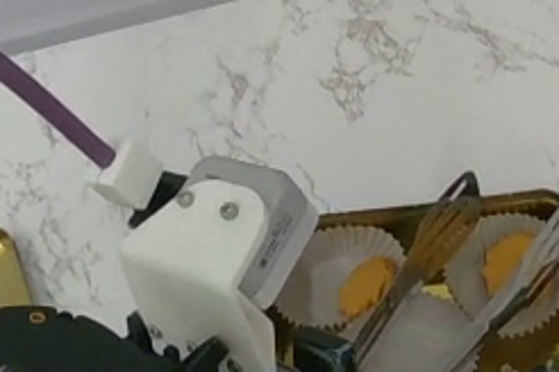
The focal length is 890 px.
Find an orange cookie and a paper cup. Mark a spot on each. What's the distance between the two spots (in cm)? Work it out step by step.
Orange cookie: at (503, 257), depth ≈ 49.1 cm
Paper cup: at (307, 302), depth ≈ 53.4 cm
Offset across the image ≈ 11.0 cm
Depth offset = 53.4 − 49.1 = 4.3 cm
Total distance = √(offset across the image² + depth offset²) = √(11.0² + 4.3²) = 11.8 cm
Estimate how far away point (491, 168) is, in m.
0.558
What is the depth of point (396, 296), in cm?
49.8
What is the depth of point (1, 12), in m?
0.729
